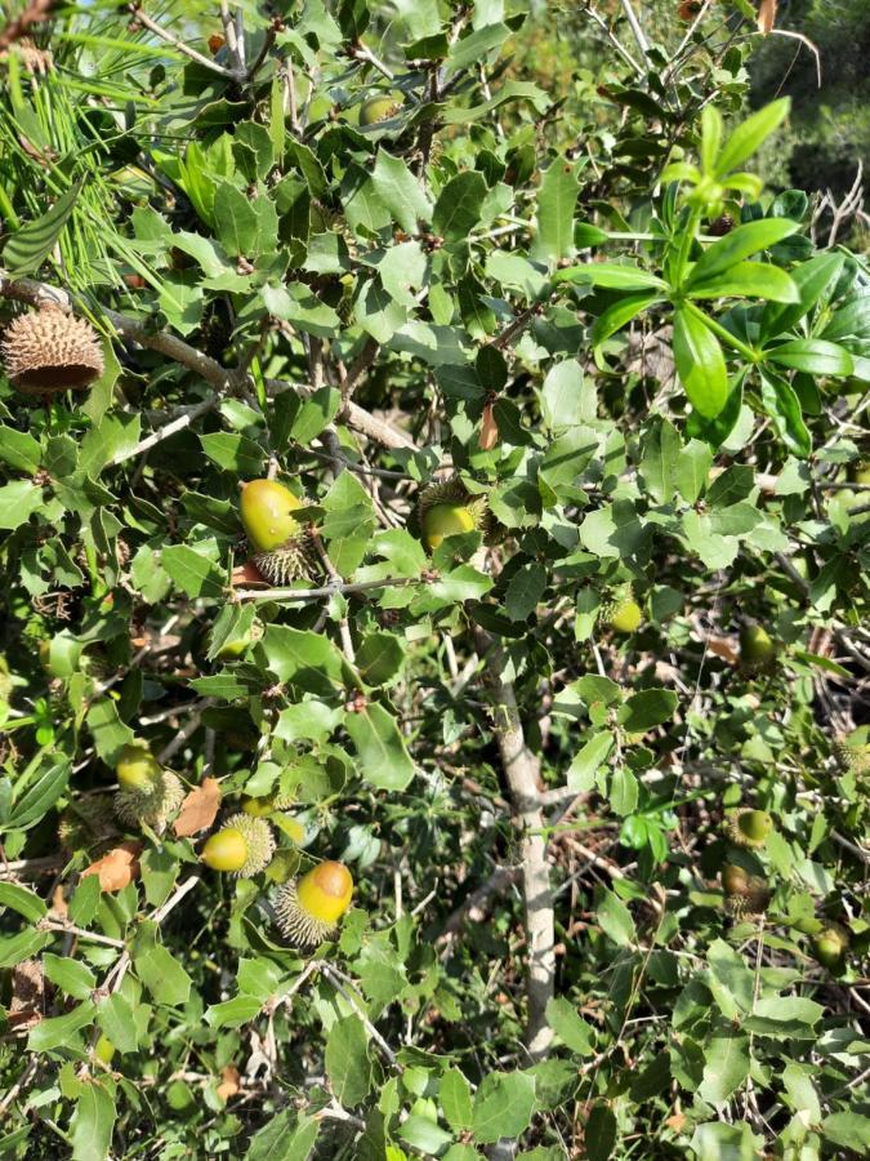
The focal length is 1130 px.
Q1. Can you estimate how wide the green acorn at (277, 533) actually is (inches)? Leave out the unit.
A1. 0.6

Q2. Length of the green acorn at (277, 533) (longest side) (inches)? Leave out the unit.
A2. 1.2

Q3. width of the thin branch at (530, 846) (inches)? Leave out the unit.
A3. 0.4

